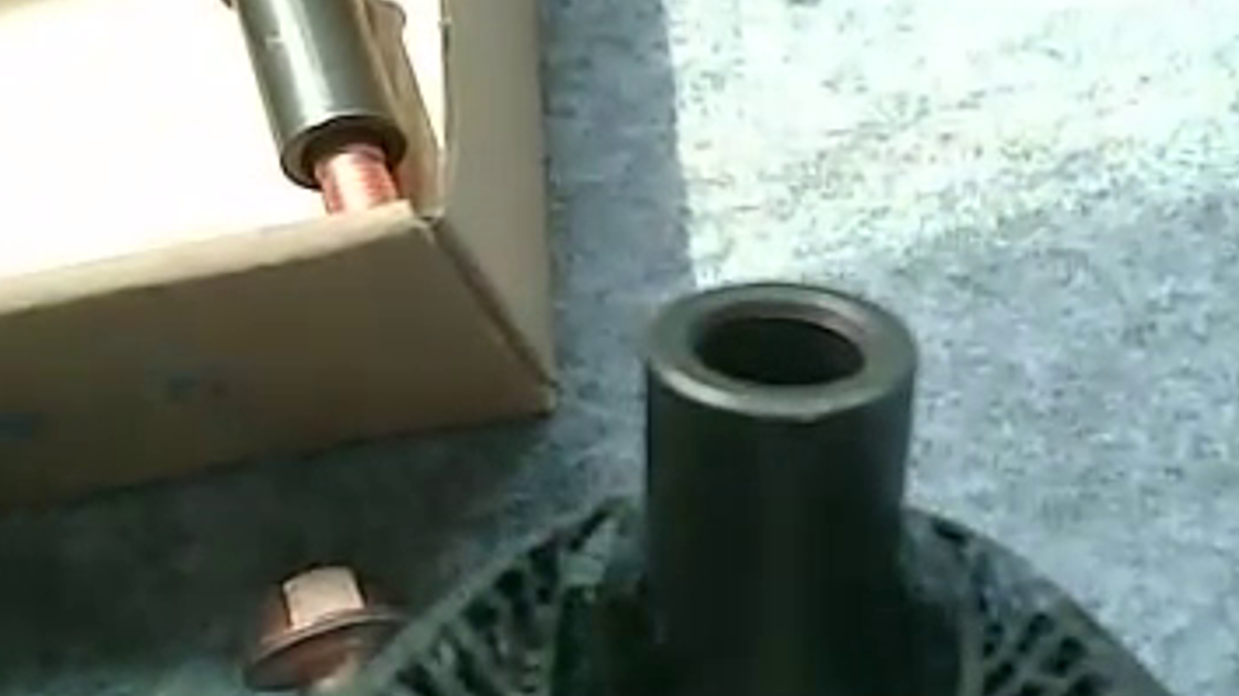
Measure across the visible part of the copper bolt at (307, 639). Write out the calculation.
True span ≈ 1.8 cm
Opposite edges: (260, 687), (361, 586)
Span in the image = √((361 - 260)² + (687 - 586)²) = 143 px
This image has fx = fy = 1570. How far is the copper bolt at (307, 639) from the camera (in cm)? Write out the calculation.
Depth = focal length × true span / span in the image = 1570 × 1.8 / 143 = 19.8 cm
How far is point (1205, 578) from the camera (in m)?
0.196
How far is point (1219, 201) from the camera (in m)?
0.220
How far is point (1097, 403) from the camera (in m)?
0.208
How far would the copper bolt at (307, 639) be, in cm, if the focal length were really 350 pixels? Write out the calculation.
Depth = focal length × true span / span in the image = 350 × 1.8 / 143 = 4.4 cm
